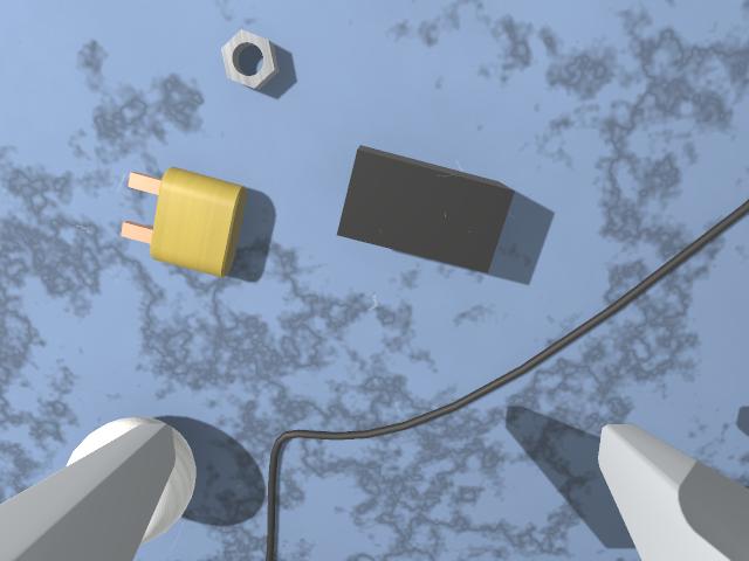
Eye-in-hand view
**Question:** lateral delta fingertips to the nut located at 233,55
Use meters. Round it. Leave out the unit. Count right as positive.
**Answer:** -0.06

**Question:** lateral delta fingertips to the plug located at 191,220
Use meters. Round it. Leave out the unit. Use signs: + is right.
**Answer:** -0.08

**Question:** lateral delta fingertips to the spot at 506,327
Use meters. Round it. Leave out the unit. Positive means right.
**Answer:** +0.06

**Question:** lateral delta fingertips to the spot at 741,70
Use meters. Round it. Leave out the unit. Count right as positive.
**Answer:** +0.15

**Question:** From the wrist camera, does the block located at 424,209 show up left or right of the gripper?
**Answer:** right

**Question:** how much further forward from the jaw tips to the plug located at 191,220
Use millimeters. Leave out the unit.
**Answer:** 120

